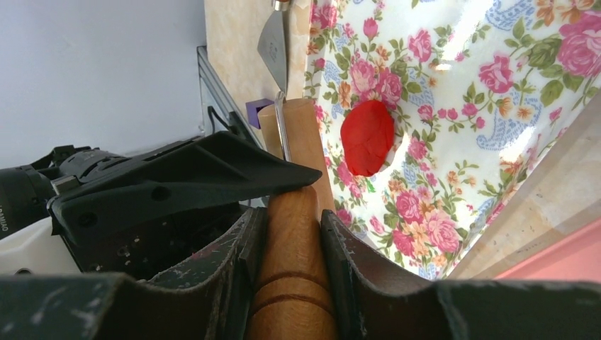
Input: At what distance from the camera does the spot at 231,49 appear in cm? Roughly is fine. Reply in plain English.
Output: Estimated at 52 cm.
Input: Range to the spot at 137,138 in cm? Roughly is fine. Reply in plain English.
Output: 79 cm.
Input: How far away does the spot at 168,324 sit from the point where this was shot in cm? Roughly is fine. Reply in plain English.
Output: It's 4 cm away.
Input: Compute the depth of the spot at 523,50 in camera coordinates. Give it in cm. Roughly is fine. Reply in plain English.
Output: Approximately 15 cm.
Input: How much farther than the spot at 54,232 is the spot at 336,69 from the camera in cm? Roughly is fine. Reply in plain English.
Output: Roughly 14 cm.
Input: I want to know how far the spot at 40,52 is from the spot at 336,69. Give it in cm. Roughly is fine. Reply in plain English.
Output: My estimate is 58 cm.
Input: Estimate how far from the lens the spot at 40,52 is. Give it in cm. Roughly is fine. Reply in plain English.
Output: The camera is 55 cm from the spot at 40,52.
